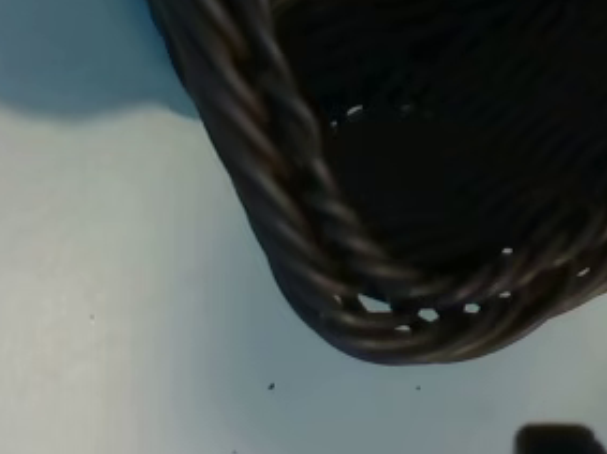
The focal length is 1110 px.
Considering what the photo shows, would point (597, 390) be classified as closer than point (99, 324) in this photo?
No

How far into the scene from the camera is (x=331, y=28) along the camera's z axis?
0.801 ft

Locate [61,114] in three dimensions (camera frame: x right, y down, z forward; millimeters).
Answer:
(-51, -24, 234)

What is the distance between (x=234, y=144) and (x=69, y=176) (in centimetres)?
8.5

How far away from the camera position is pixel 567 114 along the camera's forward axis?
0.22m

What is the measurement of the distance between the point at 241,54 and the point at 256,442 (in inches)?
5.66

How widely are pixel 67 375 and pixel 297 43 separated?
0.09 meters

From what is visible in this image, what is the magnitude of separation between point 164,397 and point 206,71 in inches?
4.81

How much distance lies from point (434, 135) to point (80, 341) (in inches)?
3.56

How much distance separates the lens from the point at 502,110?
0.23 m

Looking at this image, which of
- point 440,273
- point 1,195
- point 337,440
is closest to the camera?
point 440,273

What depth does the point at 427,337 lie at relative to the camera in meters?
0.18

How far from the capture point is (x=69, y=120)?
9.28 inches

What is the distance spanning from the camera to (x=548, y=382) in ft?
1.04

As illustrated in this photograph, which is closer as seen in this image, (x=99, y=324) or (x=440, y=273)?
(x=440, y=273)

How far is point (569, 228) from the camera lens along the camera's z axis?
0.640ft

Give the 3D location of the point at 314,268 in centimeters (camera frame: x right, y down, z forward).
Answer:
(0.2, 0.6, 17.2)

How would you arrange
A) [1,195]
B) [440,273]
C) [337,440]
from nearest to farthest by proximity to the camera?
[440,273]
[1,195]
[337,440]

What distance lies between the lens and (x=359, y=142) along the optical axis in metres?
0.24

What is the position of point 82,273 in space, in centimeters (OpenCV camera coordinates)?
(-4.8, 1.0, 24.6)

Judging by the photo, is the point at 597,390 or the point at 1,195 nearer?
the point at 1,195

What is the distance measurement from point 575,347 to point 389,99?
111 millimetres

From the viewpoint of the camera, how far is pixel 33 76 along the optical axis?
0.23 m
